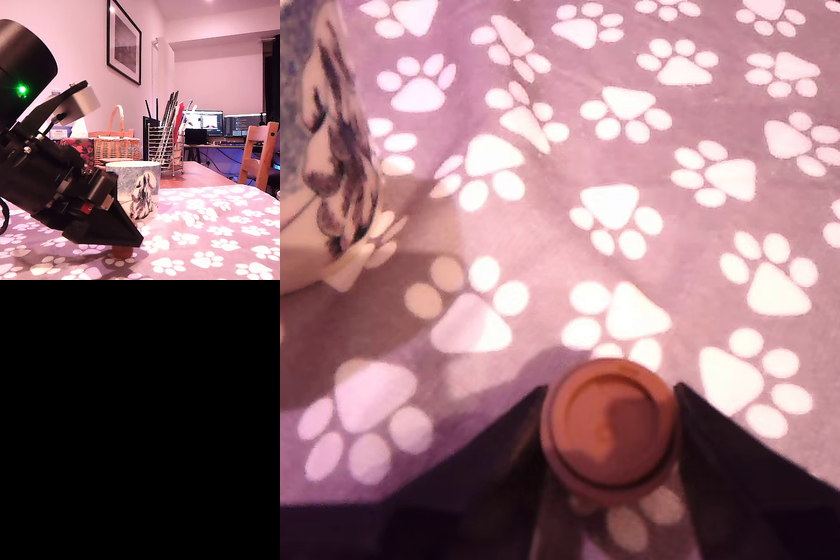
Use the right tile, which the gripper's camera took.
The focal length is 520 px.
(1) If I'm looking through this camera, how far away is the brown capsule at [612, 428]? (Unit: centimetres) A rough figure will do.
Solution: 11 cm.
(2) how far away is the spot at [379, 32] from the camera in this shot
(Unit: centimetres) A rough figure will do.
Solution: 22 cm.
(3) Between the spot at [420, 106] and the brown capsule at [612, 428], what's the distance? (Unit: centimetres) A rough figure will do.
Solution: 15 cm.
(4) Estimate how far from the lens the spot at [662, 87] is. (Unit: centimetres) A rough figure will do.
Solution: 22 cm.
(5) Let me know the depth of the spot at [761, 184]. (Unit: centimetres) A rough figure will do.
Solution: 19 cm.
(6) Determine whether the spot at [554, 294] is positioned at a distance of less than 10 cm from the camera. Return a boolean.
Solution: False
